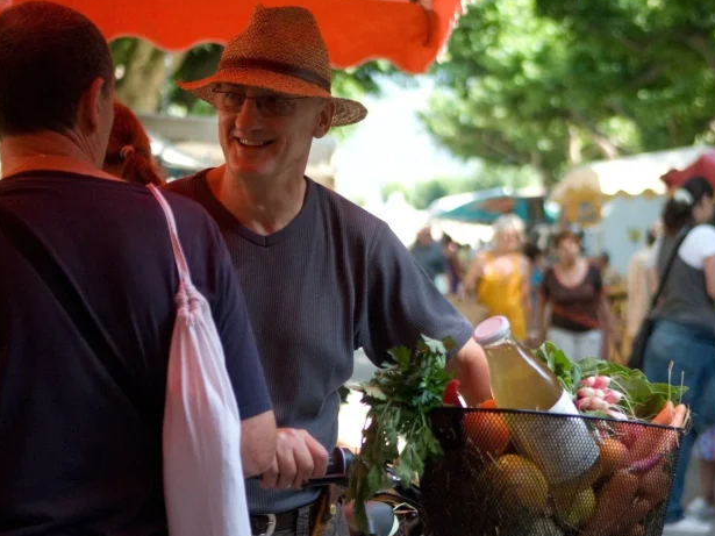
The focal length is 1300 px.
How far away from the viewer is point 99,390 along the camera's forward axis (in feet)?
6.96

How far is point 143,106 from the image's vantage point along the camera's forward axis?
15872 millimetres

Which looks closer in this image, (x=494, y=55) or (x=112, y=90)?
(x=112, y=90)

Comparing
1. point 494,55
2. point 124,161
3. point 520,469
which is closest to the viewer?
point 520,469

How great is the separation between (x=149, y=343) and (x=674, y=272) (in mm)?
6901

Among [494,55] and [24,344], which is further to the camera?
[494,55]

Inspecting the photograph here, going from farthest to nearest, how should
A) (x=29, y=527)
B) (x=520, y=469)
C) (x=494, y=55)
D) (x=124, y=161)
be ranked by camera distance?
(x=494, y=55), (x=124, y=161), (x=520, y=469), (x=29, y=527)

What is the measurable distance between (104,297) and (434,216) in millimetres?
32620

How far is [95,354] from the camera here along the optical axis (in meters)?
2.13

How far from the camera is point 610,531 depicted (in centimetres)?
244

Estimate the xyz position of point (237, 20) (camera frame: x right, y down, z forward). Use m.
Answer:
(-0.47, -0.97, 5.08)

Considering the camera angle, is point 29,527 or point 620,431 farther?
point 620,431

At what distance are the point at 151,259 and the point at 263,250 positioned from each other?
908 mm

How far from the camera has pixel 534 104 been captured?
36272mm

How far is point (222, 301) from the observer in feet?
7.37

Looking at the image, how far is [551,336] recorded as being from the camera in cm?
1303

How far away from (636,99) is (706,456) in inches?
839

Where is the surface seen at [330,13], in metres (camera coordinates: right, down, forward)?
(-0.10, -0.98, 5.01)

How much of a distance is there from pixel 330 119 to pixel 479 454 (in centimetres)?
120

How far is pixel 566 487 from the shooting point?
2430 mm

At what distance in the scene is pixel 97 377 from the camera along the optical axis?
212 cm

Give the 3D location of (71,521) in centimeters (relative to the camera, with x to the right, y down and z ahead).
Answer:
(-46, 41, 210)

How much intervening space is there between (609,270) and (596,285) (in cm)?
1131
